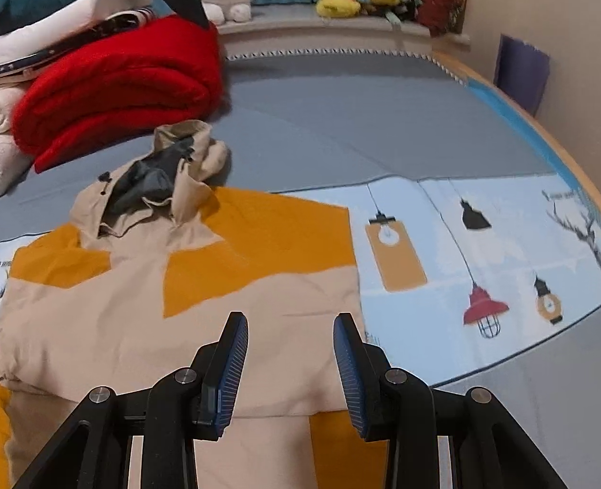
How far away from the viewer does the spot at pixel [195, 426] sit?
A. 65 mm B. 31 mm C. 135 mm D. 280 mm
A
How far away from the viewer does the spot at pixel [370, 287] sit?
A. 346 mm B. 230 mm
A
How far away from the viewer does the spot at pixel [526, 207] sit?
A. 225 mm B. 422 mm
B
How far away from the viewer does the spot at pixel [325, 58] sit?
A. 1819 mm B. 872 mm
B
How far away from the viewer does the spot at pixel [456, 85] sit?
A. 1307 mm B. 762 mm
B
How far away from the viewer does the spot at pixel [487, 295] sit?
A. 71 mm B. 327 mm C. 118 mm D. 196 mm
B
